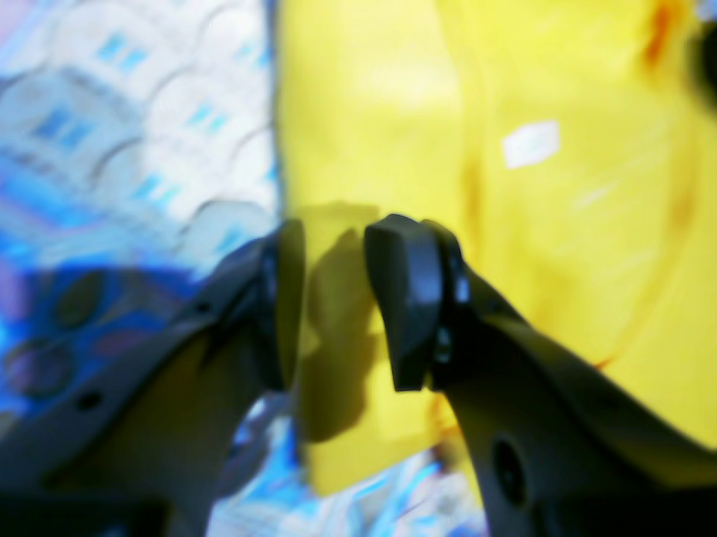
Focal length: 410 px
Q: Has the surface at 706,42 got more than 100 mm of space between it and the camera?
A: yes
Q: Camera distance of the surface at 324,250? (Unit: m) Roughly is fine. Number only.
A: 0.14
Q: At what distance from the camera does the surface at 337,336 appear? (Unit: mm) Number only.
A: 145
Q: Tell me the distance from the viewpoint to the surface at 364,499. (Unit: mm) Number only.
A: 157
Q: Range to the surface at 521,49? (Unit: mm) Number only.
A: 169
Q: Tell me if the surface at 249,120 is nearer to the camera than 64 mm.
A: no
